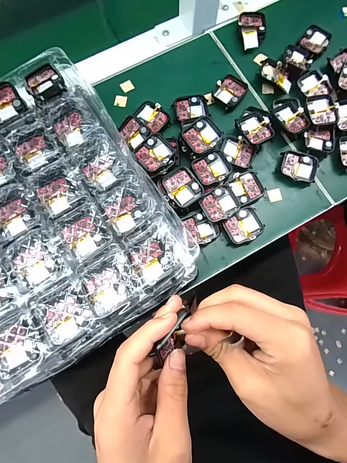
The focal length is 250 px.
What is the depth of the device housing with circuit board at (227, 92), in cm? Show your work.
Edges: (245, 83), (225, 109)
Physical size ≈ 4.4 cm
Size in the image = √((245 - 225)² + (109 - 83)²) = 33 px
Distance = focal length × physical size / size in the image = 250 × 4.4 / 33 = 33.3 cm
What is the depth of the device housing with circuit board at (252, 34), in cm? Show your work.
Edges: (251, 11), (251, 49)
Physical size ≈ 5.3 cm
Size in the image = 49 - 11 = 38 px
Distance = focal length × physical size / size in the image = 250 × 5.3 / 38 = 34.9 cm
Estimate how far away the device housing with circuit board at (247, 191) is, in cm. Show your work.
Edges: (235, 172), (256, 202)
Physical size ≈ 4.4 cm
Size in the image = √((256 - 235)² + (202 - 172)²) = 37 px
Distance = focal length × physical size / size in the image = 250 × 4.4 / 37 = 29.7 cm
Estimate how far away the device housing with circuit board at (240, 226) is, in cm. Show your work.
Edges: (227, 236), (258, 217)
Physical size ≈ 4.2 cm
Size in the image = √((258 - 227)² + (236 - 217)²) = 36 px
Distance = focal length × physical size / size in the image = 250 × 4.2 / 36 = 29.2 cm
